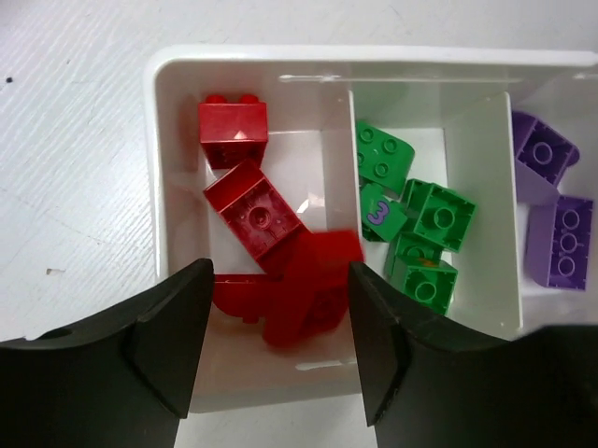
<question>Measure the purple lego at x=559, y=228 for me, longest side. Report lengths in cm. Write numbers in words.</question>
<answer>Six centimetres.</answer>
